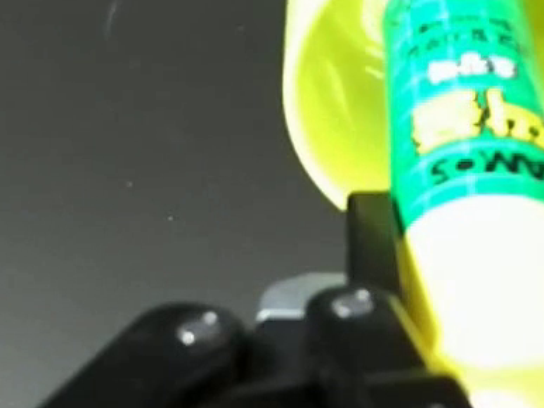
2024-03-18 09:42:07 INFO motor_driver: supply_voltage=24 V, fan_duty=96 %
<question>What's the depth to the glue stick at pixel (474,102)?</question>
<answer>17.5 cm</answer>
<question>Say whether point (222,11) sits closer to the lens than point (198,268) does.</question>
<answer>yes</answer>
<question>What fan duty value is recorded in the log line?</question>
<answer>96 %</answer>
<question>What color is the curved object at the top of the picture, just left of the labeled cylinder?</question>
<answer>Bright yellow</answer>
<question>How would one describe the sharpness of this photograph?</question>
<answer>Blurry</answer>
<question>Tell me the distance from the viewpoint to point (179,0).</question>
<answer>31.8 cm</answer>
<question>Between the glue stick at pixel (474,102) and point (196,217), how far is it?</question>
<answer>19.9 cm</answer>
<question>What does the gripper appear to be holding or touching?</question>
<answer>A green and white glue stick</answer>
